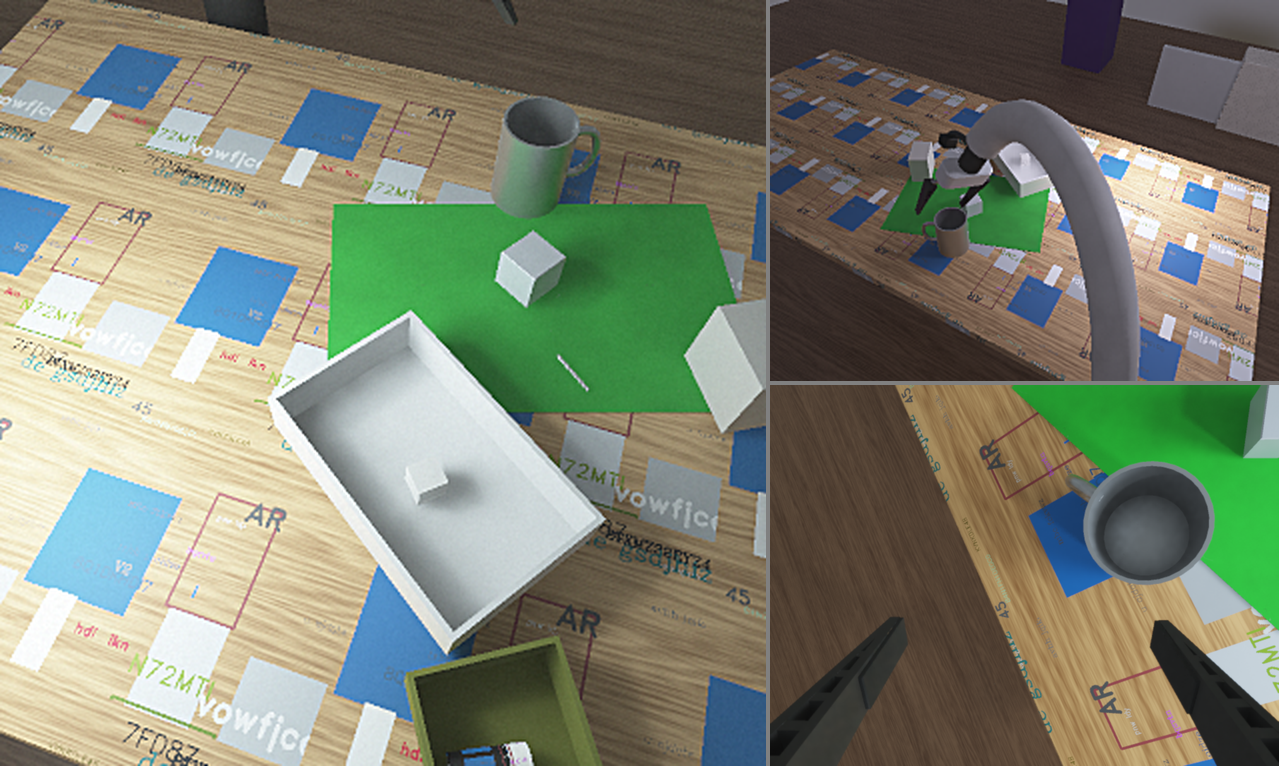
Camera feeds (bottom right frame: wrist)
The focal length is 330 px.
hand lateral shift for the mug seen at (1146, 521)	Right 11.1 cm.
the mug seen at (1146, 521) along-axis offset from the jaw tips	19.5 cm.
